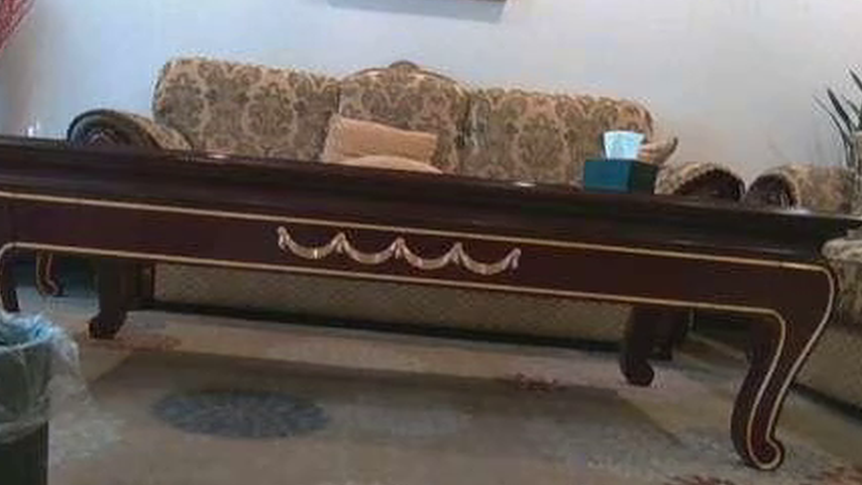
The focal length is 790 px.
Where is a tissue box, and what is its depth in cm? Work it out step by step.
Position in the image: (604, 172)
Opposite edges: (584, 173), (655, 176)
Size in pixels = sqrt((655 - 584)^2 + (176 - 173)^2) = 71 px
Real size: about 16.2 cm
Distance = focal length * real size / size in pixels = 790 * 16.2 / 71 = 180.3 cm
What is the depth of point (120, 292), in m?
2.24
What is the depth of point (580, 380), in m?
2.23
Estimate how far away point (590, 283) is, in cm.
149.2
